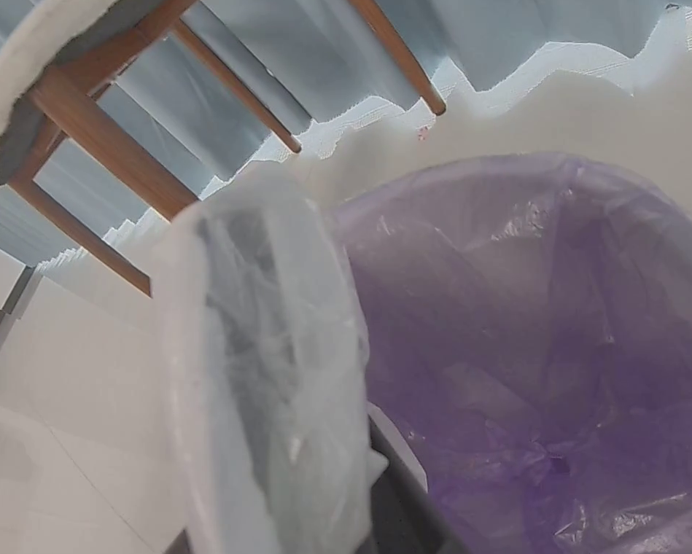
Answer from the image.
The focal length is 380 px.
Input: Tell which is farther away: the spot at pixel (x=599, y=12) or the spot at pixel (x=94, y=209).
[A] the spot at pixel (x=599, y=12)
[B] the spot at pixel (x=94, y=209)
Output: B
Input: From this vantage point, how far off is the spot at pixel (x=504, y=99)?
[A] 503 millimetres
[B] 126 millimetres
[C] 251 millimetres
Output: A
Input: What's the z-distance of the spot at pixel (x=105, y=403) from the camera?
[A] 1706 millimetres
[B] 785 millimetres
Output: B
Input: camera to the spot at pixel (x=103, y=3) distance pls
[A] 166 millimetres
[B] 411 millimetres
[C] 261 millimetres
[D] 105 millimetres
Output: A
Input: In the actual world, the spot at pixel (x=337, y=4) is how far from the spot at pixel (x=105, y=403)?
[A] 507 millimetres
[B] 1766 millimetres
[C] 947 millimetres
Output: C
